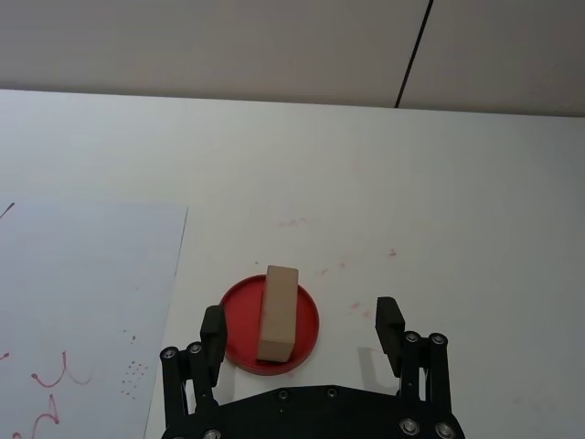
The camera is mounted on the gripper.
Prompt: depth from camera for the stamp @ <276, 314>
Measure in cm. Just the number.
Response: 19.3

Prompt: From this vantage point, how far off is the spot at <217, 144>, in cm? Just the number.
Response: 34.4

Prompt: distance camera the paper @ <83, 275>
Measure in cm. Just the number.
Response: 23.9

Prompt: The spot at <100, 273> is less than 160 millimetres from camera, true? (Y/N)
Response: N

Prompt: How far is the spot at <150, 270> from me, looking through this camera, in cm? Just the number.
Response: 24.8

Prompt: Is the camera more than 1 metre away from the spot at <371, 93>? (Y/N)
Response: N

